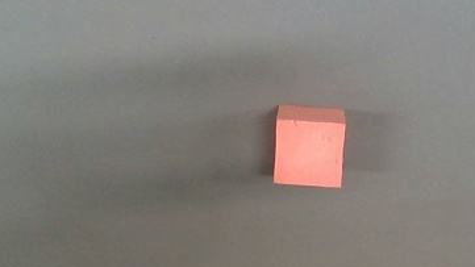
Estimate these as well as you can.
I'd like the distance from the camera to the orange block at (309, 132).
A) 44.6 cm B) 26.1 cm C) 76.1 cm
A) 44.6 cm
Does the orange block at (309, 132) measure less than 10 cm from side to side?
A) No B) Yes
B) Yes
